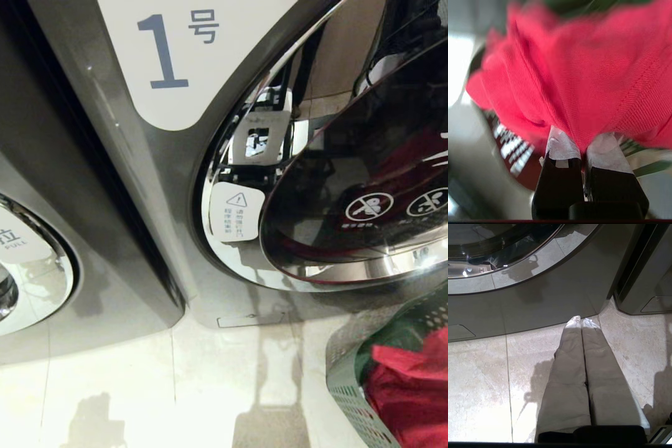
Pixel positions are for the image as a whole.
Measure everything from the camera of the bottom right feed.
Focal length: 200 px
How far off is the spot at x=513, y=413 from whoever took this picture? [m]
0.653

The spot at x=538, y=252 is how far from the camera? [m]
0.369

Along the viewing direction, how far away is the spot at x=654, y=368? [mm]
694

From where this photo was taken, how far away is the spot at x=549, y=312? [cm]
62.5

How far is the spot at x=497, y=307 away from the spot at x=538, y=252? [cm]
21.8

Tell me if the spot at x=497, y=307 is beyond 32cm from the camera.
Yes.

